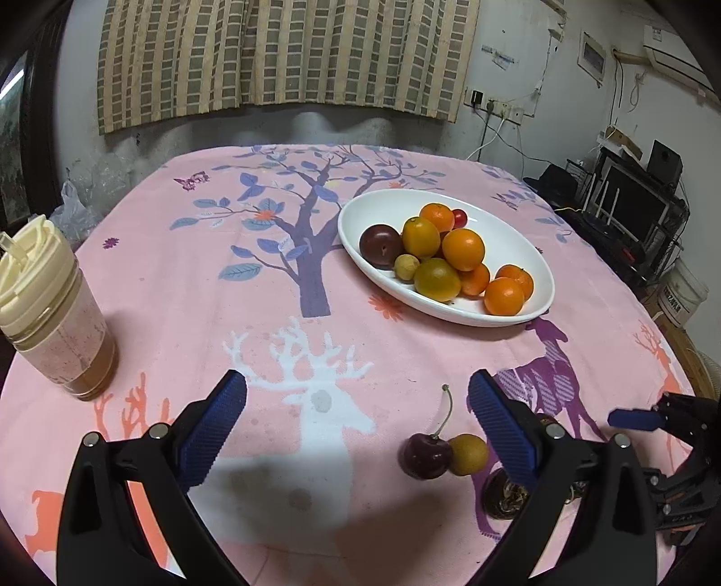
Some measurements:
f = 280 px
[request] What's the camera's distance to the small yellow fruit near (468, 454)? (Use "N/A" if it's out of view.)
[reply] 13.6 centimeters.
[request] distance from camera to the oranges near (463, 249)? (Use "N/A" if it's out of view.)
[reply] 21.1 centimeters.
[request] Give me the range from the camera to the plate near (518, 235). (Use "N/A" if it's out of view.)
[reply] 33.2 centimeters.
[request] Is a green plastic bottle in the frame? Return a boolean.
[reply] False
